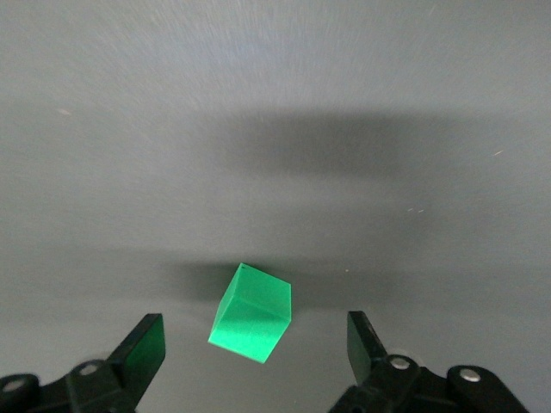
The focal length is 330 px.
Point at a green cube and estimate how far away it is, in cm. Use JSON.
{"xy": [253, 314], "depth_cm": 17.2}
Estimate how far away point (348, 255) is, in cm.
19.7
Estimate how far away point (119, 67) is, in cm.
16.4
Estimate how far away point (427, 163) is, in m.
0.18
